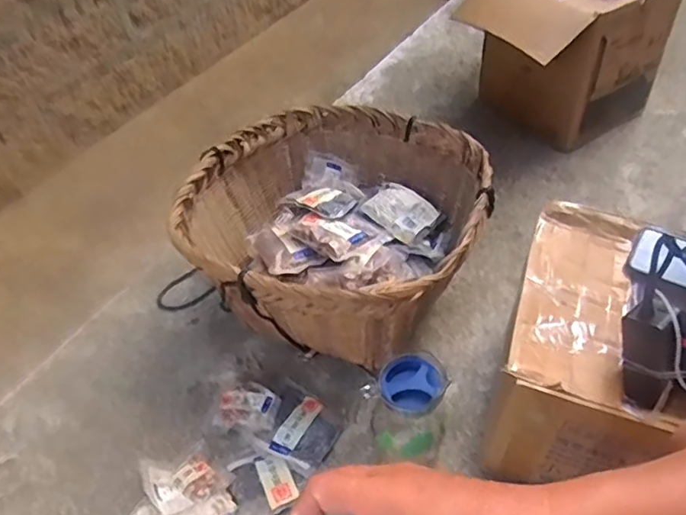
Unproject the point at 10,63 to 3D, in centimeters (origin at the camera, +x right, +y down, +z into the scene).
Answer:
(-108.3, -63.3, 197.8)

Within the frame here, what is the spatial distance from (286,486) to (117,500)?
10.51 inches

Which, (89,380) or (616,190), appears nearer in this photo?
(89,380)

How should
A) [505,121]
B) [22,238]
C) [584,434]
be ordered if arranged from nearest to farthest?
1. [584,434]
2. [505,121]
3. [22,238]

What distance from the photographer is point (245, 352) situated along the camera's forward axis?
109.5 cm

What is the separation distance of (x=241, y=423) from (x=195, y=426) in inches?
3.26

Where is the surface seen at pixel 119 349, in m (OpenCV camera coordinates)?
(-0.416, 0.172, 1.110)

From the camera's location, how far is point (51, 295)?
5.968 feet

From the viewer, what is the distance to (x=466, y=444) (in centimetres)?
94.7

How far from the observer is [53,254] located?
1925mm

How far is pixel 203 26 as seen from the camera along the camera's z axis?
2616mm

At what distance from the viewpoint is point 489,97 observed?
151.2 cm

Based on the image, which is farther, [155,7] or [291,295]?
[155,7]

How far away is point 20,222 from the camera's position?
6.772 feet

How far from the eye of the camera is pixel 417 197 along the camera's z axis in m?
1.114

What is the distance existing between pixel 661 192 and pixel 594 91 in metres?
0.297

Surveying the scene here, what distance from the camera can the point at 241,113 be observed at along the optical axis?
9.001 ft

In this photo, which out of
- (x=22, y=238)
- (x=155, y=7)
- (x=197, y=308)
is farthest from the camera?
(x=155, y=7)

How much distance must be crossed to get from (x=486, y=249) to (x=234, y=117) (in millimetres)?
1775

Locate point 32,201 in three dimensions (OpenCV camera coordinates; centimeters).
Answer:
(-109.4, -19.6, 212.8)

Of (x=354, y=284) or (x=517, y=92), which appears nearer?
(x=354, y=284)

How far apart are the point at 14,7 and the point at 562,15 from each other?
1.686 metres

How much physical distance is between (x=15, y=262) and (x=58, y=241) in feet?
0.467
